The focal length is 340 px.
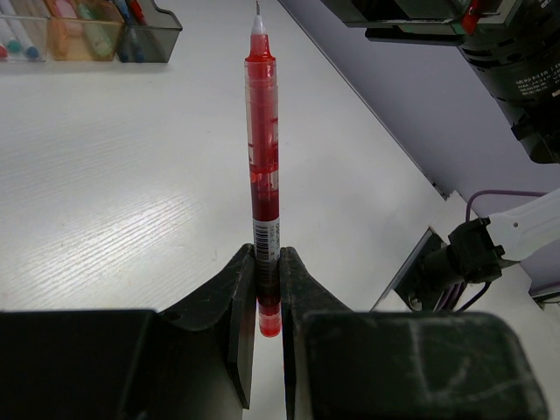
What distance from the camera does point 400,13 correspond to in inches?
4.98

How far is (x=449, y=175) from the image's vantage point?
800 millimetres

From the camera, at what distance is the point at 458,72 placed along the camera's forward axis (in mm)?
698

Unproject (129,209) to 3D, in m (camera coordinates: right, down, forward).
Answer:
(-0.169, -0.006, 0.377)

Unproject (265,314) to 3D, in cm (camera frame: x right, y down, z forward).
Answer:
(-0.7, 4.0, 13.7)

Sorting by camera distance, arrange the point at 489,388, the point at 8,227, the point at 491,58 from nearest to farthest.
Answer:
the point at 489,388
the point at 491,58
the point at 8,227

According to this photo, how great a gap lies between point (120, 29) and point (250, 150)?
1.415 ft

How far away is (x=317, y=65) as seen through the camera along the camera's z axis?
745 mm

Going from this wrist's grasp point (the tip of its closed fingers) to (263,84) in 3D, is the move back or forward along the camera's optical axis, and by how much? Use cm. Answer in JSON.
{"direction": "back", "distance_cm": 5.5}

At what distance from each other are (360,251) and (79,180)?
39.6cm

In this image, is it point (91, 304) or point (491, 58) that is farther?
point (91, 304)

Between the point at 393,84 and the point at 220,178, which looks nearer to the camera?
the point at 220,178

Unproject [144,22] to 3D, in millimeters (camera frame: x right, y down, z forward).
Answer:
(-208, -291, 511)

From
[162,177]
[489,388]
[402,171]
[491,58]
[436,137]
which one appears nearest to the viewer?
[489,388]

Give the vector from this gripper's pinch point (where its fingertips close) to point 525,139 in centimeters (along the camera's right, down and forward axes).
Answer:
(16.4, -6.5, 7.1)

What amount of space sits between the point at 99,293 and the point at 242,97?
0.375 metres

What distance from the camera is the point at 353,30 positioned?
2.600 ft

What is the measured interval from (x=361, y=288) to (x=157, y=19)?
500 mm

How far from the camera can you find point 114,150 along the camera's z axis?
0.399 metres

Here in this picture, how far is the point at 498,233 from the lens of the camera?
1.515 feet

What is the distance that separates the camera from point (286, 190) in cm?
51.9

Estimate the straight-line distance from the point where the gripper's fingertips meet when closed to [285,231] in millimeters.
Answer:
332

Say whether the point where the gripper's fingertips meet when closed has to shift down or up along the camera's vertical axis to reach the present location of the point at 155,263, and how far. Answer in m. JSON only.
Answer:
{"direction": "down", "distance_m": 0.036}

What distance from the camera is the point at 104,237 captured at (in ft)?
1.146

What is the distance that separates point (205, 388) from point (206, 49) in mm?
607

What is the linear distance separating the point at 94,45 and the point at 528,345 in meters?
0.883

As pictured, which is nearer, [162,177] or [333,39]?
[162,177]
